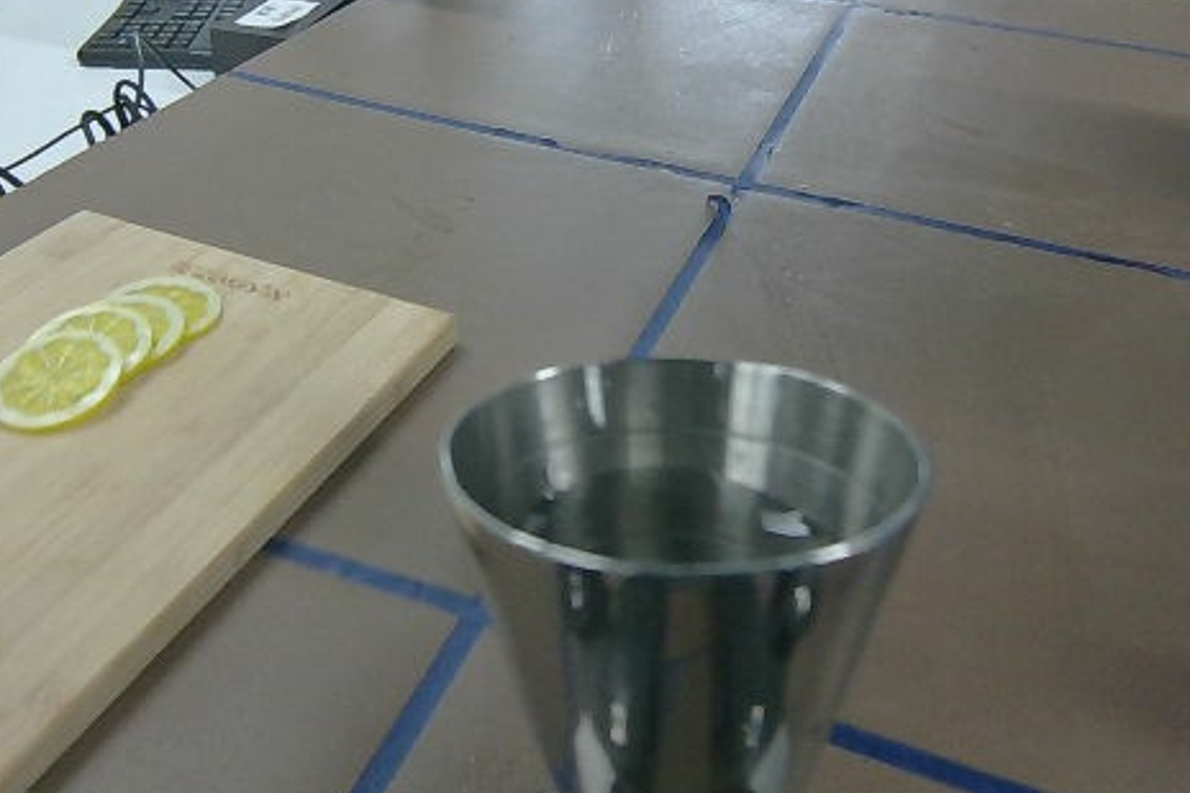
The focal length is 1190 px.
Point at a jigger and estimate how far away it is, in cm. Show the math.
Location: (683, 683)
Edges: (488, 595), (880, 595)
Size in the image = 880 − 488 = 392 px
True size ≈ 6.1 cm
Depth = focal length × true size / size in the image = 1190 × 6.1 / 392 = 18.5 cm
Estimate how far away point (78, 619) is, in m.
0.41
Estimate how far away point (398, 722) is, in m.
0.41
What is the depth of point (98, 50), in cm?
115.1
